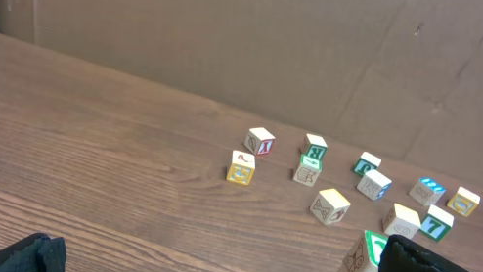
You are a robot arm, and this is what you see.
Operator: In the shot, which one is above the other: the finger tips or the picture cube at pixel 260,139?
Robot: The picture cube at pixel 260,139
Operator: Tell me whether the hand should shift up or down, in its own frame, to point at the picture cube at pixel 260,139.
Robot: Down
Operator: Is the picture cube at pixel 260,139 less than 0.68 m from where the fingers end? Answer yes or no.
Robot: Yes
